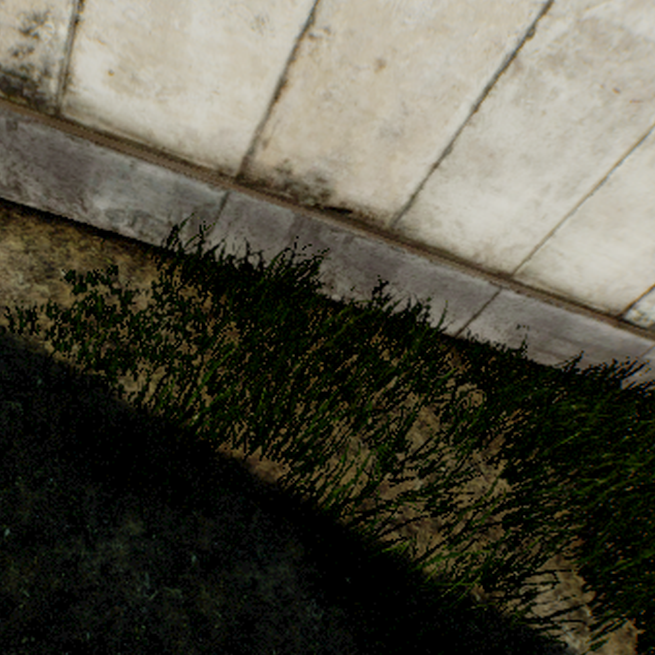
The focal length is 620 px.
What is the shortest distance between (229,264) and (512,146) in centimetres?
209

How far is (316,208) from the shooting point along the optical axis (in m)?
4.71

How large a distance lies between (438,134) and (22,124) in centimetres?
269

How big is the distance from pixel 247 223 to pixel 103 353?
145 cm

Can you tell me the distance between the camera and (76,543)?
2.98m

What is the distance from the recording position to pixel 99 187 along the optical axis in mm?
4279

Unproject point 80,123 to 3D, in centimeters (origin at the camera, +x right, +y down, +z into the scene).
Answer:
(-159, -128, 400)

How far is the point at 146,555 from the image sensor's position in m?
3.13

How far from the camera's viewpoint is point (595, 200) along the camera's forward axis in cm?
502

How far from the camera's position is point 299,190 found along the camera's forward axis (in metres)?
4.59

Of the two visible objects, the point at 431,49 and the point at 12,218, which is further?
the point at 12,218

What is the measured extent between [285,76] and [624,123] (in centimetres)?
228

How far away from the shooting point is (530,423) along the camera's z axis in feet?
17.2

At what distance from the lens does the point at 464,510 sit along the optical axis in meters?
4.19

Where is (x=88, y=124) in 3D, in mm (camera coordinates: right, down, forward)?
(-1550, -1275, 4019)

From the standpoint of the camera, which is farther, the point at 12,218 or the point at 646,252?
the point at 646,252

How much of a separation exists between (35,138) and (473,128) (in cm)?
285

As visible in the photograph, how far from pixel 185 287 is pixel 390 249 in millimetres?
1641

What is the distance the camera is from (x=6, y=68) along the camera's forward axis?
371cm

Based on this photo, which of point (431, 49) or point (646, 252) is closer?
point (431, 49)

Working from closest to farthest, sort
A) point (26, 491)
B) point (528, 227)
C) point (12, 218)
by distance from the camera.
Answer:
point (26, 491)
point (12, 218)
point (528, 227)

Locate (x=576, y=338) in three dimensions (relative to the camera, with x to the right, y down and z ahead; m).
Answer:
(2.22, 0.14, 6.04)

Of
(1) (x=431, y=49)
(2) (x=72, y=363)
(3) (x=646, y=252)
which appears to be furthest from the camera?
(3) (x=646, y=252)
